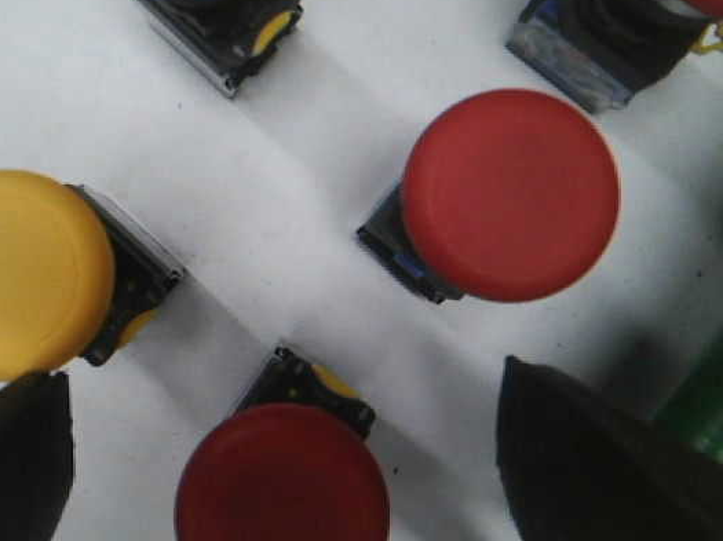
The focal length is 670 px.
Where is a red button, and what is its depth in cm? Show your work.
Position in the image: (280, 504)
Endpoints: (176, 511), (389, 511)
Span in pixels = 389 - 176 = 213 px
Real span: about 3.8 cm
Distance = focal length * real span / span in pixels = 670 * 3.8 / 213 = 12.0 cm
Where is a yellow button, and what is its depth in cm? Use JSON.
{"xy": [8, 267], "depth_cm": 12.0}
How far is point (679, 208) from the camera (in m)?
0.192
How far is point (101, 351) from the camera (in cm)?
15.7
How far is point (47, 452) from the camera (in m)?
0.102
